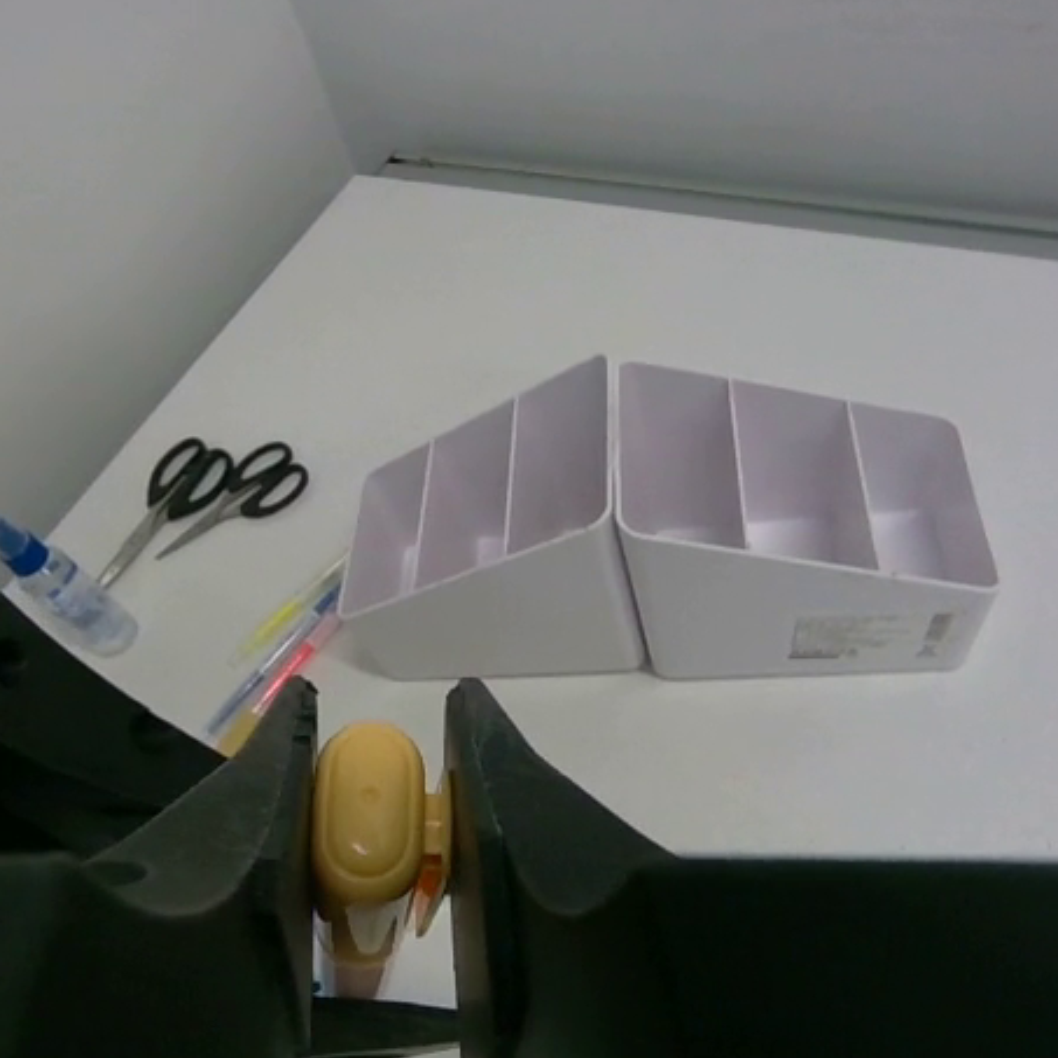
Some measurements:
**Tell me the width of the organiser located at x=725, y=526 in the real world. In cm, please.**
Close to 14.7 cm.

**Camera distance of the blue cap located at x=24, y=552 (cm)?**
It's roughly 50.8 cm from the lens.

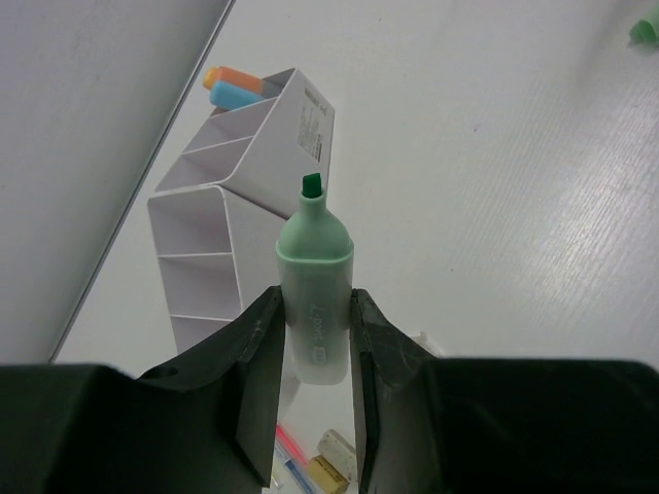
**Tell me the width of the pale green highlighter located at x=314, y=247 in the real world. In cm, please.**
Close to 2.2 cm.

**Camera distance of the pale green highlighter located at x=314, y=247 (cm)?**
It's roughly 11.8 cm from the lens.

